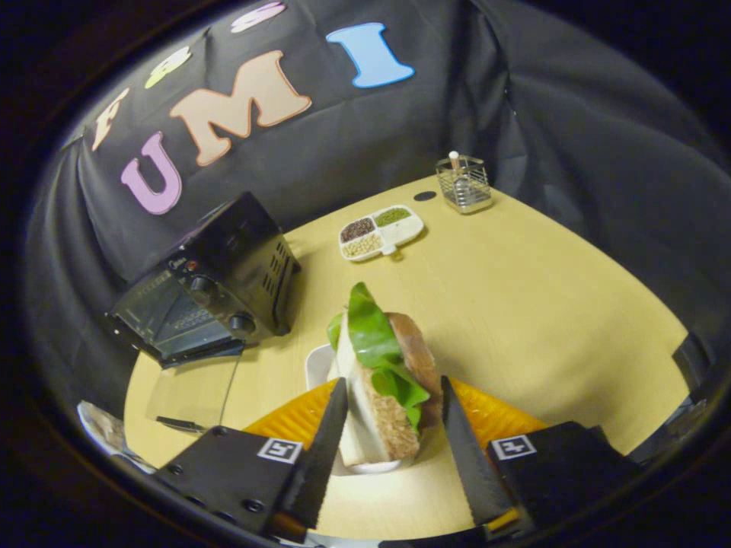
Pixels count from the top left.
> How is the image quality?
The scene is fairly well lit but a little soft, with strong fisheye distortion and dark edges.
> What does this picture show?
A fisheye view of a gripper at a sandwich with green leaves on a light wooden table, with a black toaster oven, a divided tray of beans or grains and a wire basket nearby, and colorful letters on a black cloth behind.
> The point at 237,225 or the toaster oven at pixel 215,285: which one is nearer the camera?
toaster oven at pixel 215,285
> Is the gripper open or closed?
Partly open, around the sandwich
